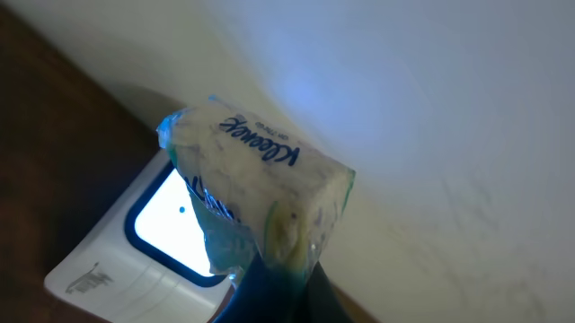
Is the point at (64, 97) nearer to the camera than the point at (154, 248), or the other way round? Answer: Going with the point at (154, 248).
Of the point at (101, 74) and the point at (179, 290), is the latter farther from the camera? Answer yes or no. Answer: No.
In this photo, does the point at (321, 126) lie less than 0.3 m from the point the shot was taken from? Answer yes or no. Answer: Yes.
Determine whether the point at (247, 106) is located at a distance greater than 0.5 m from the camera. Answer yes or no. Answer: No.
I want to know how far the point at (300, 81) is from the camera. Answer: Looks like 0.225 m.
